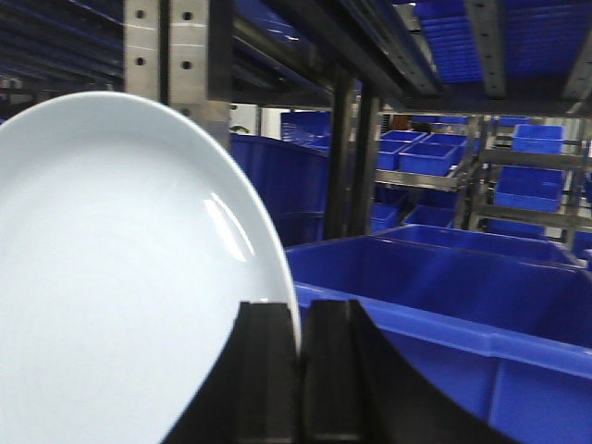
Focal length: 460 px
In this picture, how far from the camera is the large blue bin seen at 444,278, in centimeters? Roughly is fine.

Maybe 80 cm.

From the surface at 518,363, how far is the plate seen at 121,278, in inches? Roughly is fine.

Straight line: 10 in.

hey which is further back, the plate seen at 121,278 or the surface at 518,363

The farther one is the surface at 518,363.

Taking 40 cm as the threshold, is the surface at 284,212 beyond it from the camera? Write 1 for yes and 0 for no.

1

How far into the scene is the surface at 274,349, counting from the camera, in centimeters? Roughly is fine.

The depth is 9 cm.

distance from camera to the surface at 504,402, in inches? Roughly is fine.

Maybe 12 in.

